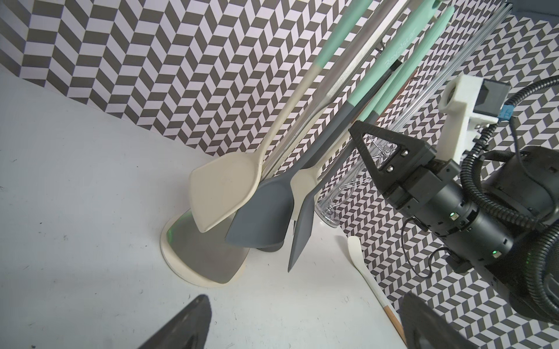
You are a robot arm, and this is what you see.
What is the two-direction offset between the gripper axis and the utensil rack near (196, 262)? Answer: It's 0.137 metres to the left and 0.119 metres down.
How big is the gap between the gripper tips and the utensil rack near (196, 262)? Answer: The gap is 0.226 metres.
